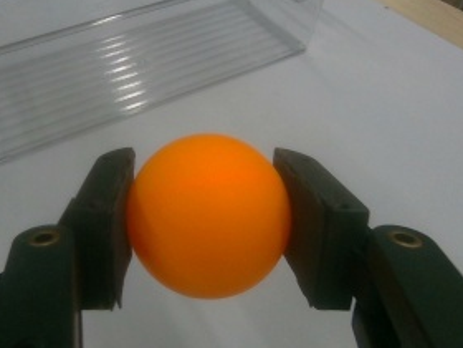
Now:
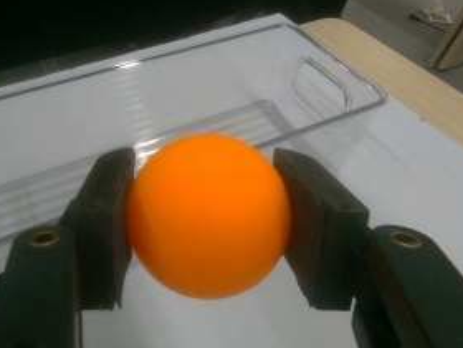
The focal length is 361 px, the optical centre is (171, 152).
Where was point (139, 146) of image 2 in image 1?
[122, 37]
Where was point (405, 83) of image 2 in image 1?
out of view
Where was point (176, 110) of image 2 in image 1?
[155, 1]
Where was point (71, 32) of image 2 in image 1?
out of view
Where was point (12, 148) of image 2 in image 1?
[3, 28]
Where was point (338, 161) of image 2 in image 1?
[304, 31]
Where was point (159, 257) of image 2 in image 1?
on the gripper
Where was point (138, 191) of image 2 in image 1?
on the gripper
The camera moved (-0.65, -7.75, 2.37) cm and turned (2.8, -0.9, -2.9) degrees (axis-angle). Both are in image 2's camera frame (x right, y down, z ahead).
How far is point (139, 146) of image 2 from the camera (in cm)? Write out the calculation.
Match in image 1: (122, 37)
Lens distortion: small
With the camera's turn undone = (122, 37) rotated by (-2.8, 0.9, 2.9) degrees = (134, 54)
Shift in y = 54 - 146 = -92 px
Pixels from centre = 54 - 152 = -98 px
Depth = (focal length * move down - pixels from centre * move ahead) / shift = (361 * (-7.75) - (-98) * 2.37) / (-92) = (-2797.75 - (-232.26)) / (-92) = -2565.49 / (-92) = 27.9 cm
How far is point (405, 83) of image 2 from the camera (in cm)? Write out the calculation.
Match in image 1: out of view, so can't triangulate
Depth by eye: about 37.0 cm
